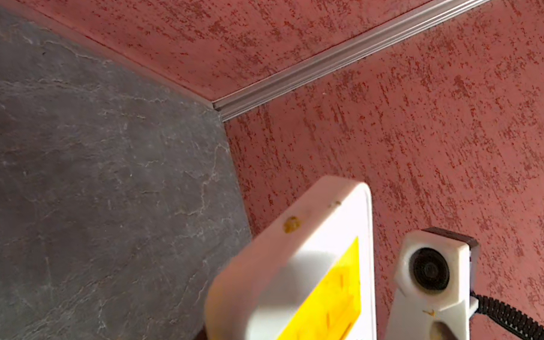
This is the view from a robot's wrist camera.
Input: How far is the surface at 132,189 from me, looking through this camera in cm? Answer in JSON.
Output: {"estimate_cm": 48.7}
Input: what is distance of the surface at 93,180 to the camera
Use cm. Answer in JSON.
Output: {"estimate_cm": 43.5}
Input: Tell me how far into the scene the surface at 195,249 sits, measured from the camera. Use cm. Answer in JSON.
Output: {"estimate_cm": 56.6}
